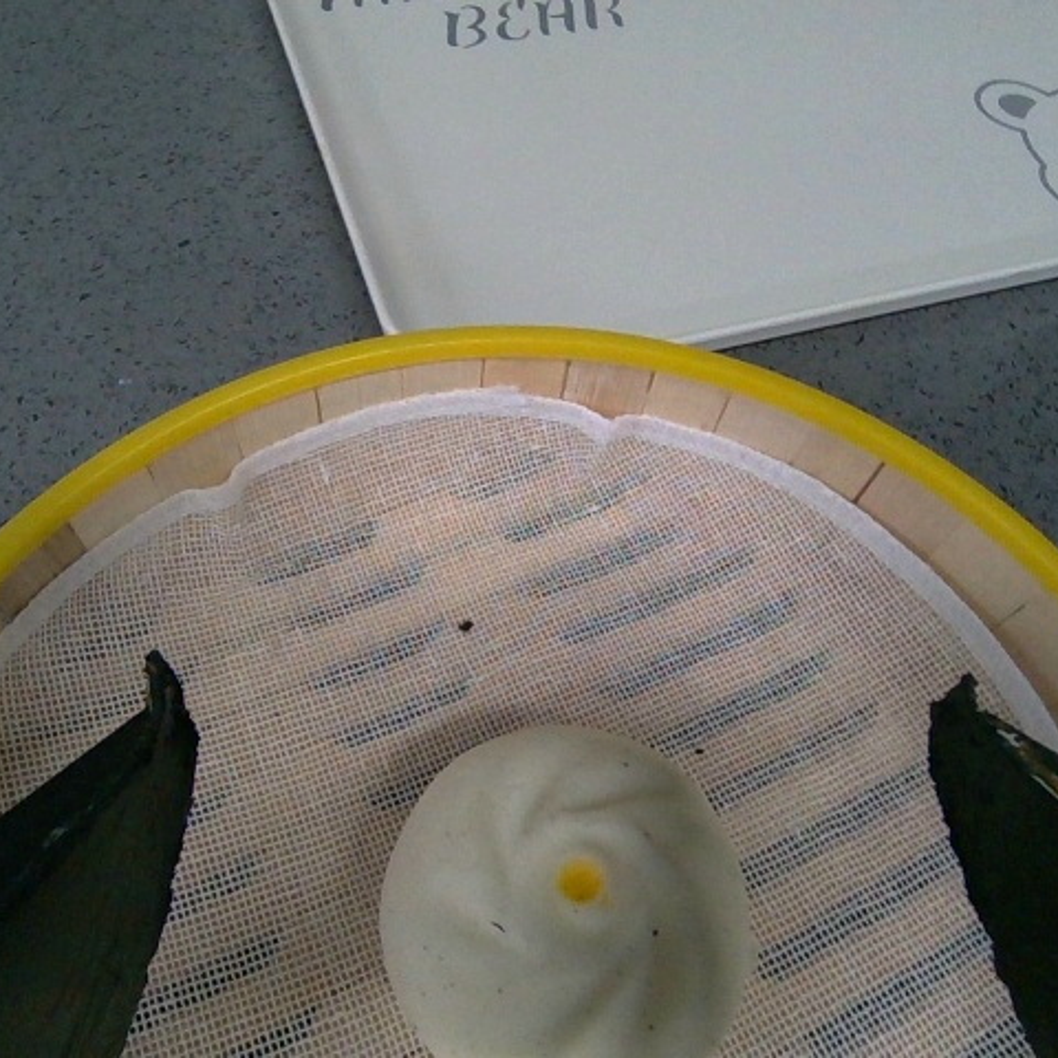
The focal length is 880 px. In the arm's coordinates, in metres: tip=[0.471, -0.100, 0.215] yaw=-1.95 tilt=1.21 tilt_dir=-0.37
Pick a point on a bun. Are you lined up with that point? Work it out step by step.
Bun: pixel (567, 922)
Spot straight below the gripper: (538, 833)
Offset right in the image ~ 0.004 m
Offset up in the image ~ -0.012 m
Image right, in the arm's axes = (cos(yaw), sin(yaw)) = (cos(-1.95), sin(-1.95)) = (-0.370, -0.929)
Image up, in the arm's axes = (-sin(yaw), cos(yaw)) = (0.929, -0.370)
Move = offset right * image right + offset up * image up = 0.004 * (-0.370, -0.929) + (-0.012) * (0.929, -0.370) = (-0.013, 0.001) m
Goal = tip + move = (0.471, -0.100) + (-0.013, 0.001) = (0.458, -0.099) m
Distance to move = sqrt((-0.013)**2 + 0.001**2) = 0.013 m
Lined up (within 0.02 m)? 0.013 < 0.02, so yes
